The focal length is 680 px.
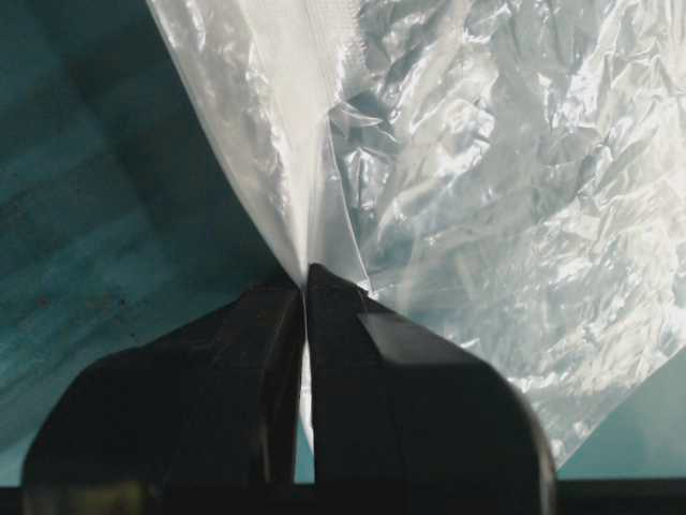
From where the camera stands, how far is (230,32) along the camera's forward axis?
14.9 cm

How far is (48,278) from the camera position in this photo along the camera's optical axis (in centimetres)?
11.8

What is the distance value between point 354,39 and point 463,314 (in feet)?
0.263

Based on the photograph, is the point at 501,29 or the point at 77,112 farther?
the point at 501,29

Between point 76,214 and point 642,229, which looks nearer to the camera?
point 76,214

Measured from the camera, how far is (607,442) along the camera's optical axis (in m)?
0.244

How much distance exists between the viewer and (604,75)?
0.192 metres

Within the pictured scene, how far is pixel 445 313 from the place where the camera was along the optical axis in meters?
0.187

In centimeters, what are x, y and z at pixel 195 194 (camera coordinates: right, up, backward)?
(-2.6, 1.1, -13.2)

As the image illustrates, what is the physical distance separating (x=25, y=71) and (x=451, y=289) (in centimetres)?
12.1

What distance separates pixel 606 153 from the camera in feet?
0.650

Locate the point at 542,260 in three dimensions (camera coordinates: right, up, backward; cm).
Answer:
(6.2, -0.2, -19.9)

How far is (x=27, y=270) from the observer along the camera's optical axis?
116 millimetres

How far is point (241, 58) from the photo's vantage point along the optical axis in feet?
0.497

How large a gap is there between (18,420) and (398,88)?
11.1cm

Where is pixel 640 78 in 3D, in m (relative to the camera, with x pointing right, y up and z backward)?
(0.090, 0.051, -0.198)

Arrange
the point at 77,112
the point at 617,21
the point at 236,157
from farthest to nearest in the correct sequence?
the point at 617,21 > the point at 236,157 > the point at 77,112

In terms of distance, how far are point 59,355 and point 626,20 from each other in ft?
0.565

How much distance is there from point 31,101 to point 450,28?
10.5cm

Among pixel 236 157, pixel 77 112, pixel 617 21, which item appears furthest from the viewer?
pixel 617 21

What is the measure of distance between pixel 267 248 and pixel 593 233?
10.4 centimetres

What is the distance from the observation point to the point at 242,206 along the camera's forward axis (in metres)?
0.159
